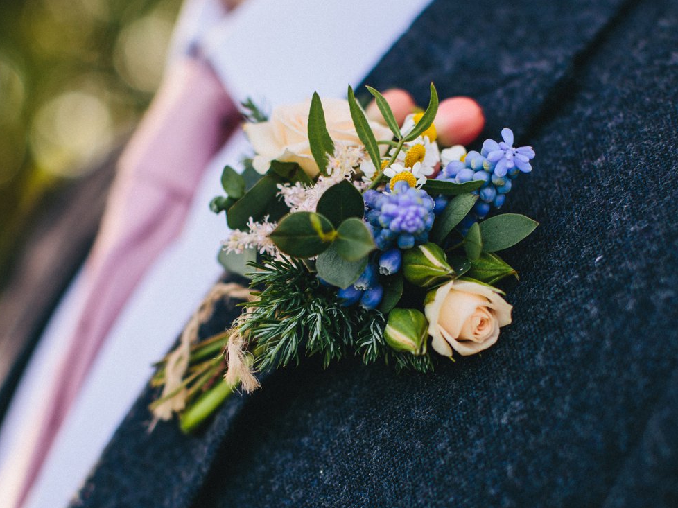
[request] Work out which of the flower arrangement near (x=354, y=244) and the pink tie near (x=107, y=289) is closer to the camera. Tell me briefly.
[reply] It's the flower arrangement.
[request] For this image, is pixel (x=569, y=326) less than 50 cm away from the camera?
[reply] yes
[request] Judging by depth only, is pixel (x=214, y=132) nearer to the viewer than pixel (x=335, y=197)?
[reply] no
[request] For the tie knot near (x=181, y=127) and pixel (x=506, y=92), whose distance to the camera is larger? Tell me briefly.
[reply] The tie knot near (x=181, y=127).
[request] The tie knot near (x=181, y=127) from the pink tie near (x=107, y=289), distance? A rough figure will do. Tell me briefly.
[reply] The distance is about 7 cm.
